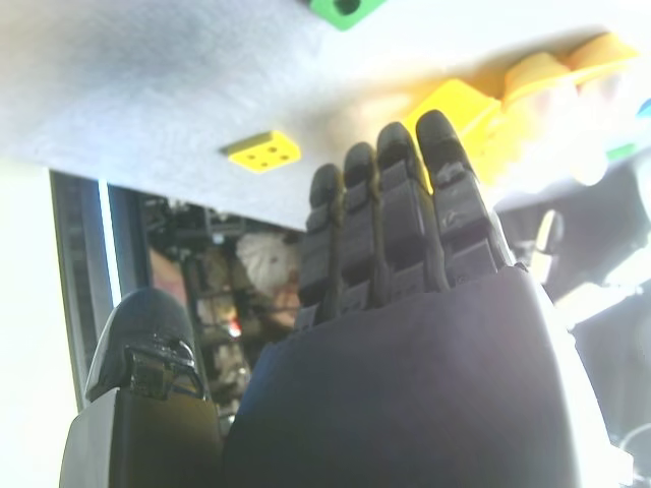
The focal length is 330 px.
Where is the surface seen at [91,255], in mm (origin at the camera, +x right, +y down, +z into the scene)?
(-290, -4, 375)

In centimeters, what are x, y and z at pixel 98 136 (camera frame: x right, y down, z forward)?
(-14.5, -7.1, 19.2)

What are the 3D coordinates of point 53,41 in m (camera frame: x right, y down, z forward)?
(-0.116, -0.086, 0.127)

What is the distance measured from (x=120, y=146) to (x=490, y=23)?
0.753ft

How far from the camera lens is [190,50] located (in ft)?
0.49

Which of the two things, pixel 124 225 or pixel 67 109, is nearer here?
pixel 67 109

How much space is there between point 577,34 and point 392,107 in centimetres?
12.1

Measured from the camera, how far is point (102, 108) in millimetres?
171

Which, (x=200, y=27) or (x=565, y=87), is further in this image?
(x=565, y=87)

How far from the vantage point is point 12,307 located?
302 mm

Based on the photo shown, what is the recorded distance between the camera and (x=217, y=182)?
0.971 ft

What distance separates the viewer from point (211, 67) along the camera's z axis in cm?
16.4

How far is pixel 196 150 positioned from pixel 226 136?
0.03 m

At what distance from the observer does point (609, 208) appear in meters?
0.64

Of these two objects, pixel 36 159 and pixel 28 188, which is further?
pixel 28 188

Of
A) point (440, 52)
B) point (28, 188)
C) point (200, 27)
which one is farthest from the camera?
point (28, 188)

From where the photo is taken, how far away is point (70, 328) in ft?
1.13

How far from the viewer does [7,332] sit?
29.5 cm

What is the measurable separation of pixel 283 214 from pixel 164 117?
25.0 cm

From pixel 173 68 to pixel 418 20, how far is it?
122mm

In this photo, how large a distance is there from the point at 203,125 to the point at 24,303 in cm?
27.1

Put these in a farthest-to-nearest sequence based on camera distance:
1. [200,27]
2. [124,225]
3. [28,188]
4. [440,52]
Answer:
1. [124,225]
2. [28,188]
3. [440,52]
4. [200,27]

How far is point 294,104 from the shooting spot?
211 millimetres
